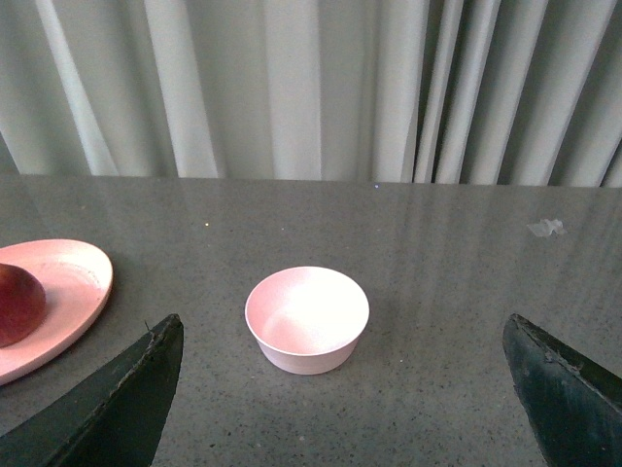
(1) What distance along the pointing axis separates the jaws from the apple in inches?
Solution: For the fingertips to be even with the apple, the arm must advance 8.9 inches.
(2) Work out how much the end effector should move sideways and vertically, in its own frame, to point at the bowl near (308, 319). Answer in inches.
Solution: To center the bowl near (308, 319) on the tool axis, the gripper moves 0.5 inches to the left and 8.9 inches down.
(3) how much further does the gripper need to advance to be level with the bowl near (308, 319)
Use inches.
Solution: The along-axis distance from the fingertips to the bowl works out to 10.0 inches.
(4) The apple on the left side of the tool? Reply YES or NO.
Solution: YES
